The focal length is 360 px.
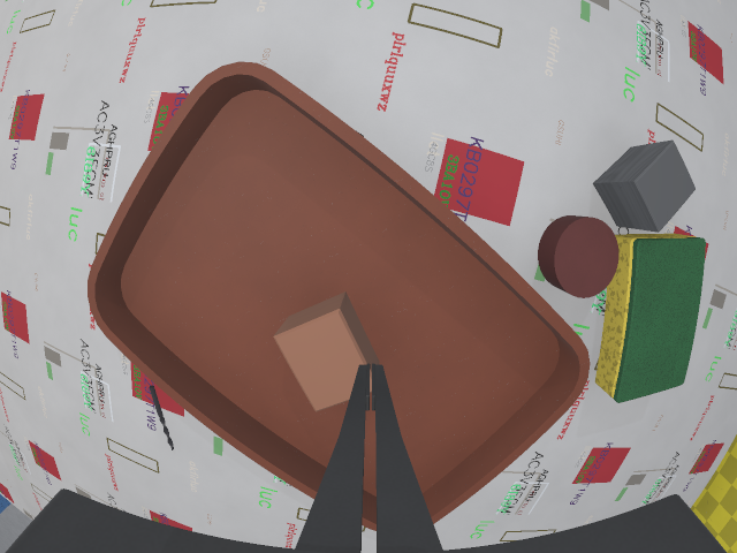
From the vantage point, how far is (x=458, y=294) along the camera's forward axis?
0.207 metres

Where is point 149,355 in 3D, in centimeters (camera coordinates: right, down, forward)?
(-14.2, 5.1, 20.0)

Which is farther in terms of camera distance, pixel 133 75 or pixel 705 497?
pixel 705 497

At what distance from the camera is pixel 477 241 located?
0.566ft

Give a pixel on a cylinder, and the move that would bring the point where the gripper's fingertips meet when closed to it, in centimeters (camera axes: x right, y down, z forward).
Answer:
(578,255), offset (11.9, -5.0, 3.8)

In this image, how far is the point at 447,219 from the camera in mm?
171

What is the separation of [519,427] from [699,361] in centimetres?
19.6

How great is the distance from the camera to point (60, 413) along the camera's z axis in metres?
0.243

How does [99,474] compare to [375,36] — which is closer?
[375,36]

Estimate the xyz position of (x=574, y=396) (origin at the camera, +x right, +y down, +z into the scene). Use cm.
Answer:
(12.7, 7.4, 18.9)

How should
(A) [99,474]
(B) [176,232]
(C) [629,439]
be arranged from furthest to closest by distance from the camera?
(A) [99,474], (C) [629,439], (B) [176,232]

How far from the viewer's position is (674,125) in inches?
7.17

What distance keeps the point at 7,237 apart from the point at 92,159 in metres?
0.141

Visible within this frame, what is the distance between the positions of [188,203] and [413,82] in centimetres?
15.3

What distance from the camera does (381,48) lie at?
0.183 m

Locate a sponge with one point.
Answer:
(651, 315)

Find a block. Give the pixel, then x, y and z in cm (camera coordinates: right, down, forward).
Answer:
(326,350), at (-2.1, 3.7, 17.6)

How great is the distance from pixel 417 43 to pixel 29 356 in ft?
1.378

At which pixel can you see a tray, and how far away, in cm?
[299, 240], 20.3 cm

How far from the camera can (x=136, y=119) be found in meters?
0.192

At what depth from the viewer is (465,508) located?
0.806 ft
